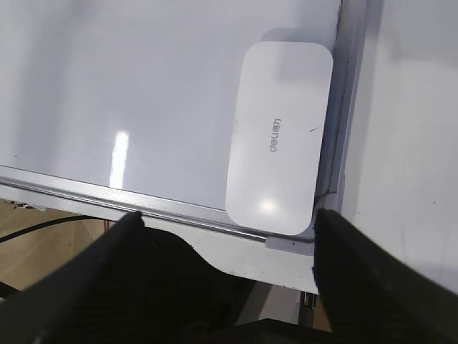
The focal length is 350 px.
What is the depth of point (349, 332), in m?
0.092
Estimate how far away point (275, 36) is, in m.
0.270
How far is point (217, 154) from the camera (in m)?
0.282
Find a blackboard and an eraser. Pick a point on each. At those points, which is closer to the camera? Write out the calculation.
Blackboard: at (106, 107), depth ≈ 30.9 cm
Eraser: at (281, 137), depth ≈ 23.5 cm
Compare the depths: 23.5 < 30.9
Closer: eraser
